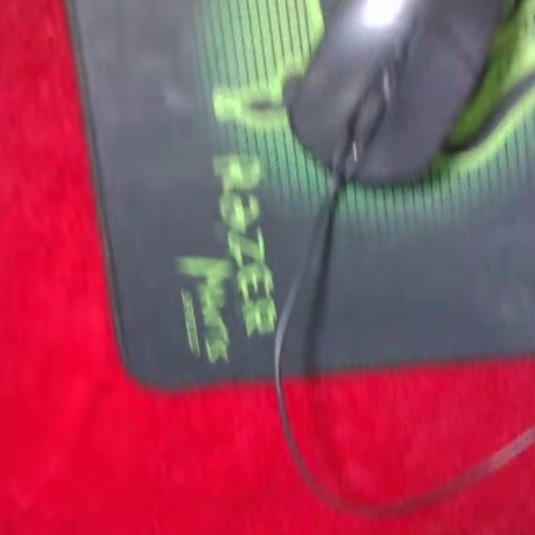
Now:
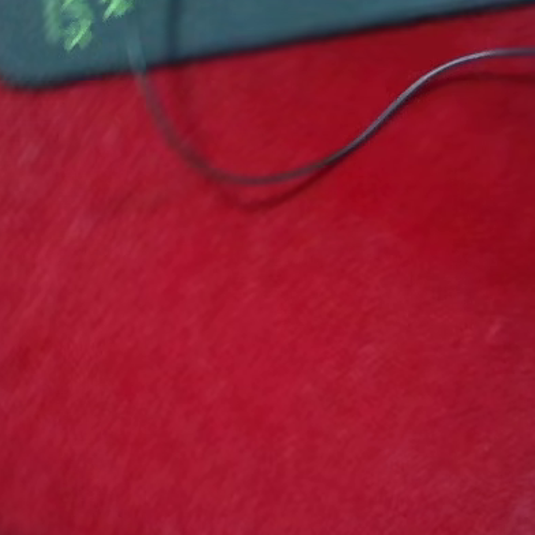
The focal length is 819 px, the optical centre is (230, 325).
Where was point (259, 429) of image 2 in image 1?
out of view
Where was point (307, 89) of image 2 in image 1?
[441, 409]
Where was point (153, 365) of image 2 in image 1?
out of view
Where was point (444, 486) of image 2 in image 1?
out of view
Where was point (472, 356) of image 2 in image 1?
out of view
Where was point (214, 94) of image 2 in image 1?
[348, 407]
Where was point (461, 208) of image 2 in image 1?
out of view
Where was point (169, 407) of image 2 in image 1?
out of view
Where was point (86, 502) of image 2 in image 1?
out of view
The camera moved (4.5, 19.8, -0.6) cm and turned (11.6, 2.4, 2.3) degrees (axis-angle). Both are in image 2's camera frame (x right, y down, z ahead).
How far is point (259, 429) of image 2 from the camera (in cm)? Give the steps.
Match in image 1: out of view, so can't triangulate
Depth ≈ 33.6 cm
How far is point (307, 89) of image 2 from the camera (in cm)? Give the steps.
Match in image 1: (441, 409)
Lens distortion: small
Without the rotation = (441, 409) rotated by (-11.6, -2.4, -2.3) degrees = (419, 572)
Parallax in y = 572 − 89 = 483 px
Pixels from centre = 572 − 325 = 247 px
Depth = (focal length × move down − pixels from centre × move ahead) ÷ parallax = (819 × 19.8 − 247 × (-0.6)) ÷ 483 = (16216.2 − (-148.2)) ÷ 483 = 16364.4 ÷ 483 = 33.9 cm
